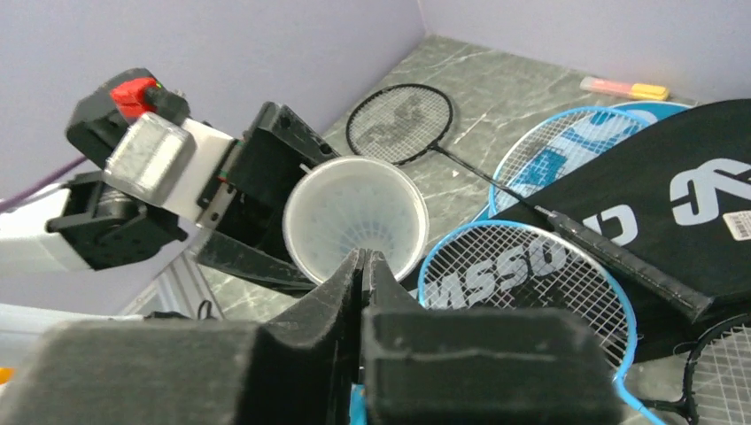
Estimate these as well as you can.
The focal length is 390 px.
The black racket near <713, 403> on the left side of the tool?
no
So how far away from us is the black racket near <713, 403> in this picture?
Seen from the camera, the black racket near <713, 403> lies at a depth of 349 millimetres.
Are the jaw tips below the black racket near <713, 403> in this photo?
No.
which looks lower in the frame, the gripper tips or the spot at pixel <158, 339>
The spot at pixel <158, 339> is lower in the frame.
